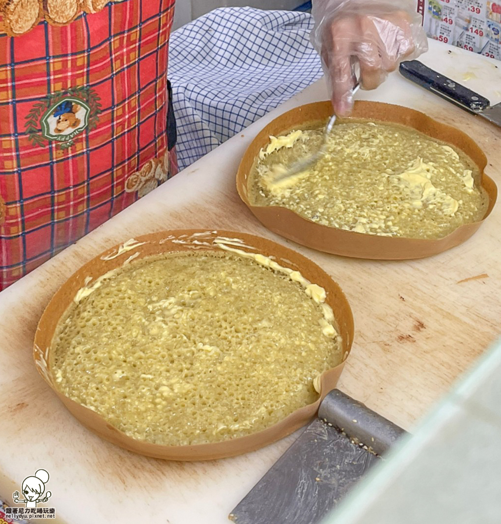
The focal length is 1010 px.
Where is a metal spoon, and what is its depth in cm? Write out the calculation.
Location: (314, 156)
Edge pixels: (275, 183), (359, 84)
Span in pixels = sqrt((359 - 275)^2 + (183 - 84)^2) = 130 px
True span ≈ 14.5 cm
Distance from the camera = focal length * true span / span in pixels = 1010 * 14.5 / 130 = 112.7 cm
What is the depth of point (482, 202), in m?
1.095
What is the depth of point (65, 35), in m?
0.985
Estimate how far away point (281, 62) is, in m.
1.636
